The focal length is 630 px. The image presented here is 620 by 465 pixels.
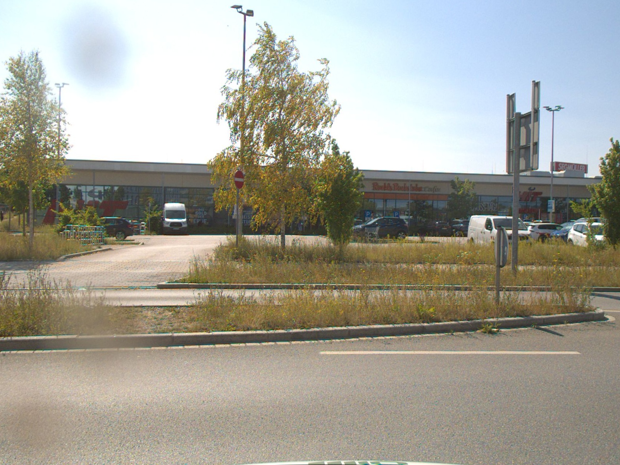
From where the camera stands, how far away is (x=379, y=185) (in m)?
70.5

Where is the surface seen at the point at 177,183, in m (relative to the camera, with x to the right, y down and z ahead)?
(-13.88, -4.93, 65.96)

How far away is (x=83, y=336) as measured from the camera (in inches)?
282

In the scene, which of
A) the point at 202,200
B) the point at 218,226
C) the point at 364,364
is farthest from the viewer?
the point at 202,200

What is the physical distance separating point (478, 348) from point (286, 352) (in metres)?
2.30

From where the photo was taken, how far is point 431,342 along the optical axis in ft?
24.8

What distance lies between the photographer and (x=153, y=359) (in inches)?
256

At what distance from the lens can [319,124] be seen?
886 inches

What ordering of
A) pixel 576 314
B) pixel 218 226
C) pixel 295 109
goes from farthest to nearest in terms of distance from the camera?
pixel 218 226 → pixel 295 109 → pixel 576 314

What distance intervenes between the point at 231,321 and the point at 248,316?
283 mm

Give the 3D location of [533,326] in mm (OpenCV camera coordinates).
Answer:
(3166, 1265, 8808)

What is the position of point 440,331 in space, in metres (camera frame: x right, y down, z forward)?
(1.71, 1.24, 8.19)

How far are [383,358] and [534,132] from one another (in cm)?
1033

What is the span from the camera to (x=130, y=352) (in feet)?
22.6

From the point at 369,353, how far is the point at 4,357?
387cm

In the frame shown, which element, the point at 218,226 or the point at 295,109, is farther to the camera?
the point at 218,226

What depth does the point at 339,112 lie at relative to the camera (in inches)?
916

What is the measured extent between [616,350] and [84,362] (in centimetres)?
602

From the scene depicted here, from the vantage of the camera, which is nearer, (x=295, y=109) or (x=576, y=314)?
(x=576, y=314)

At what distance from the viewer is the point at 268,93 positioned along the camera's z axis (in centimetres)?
2138

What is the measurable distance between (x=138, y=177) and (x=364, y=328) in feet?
199

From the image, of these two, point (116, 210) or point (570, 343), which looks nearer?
point (570, 343)

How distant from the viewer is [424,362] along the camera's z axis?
6.63 meters
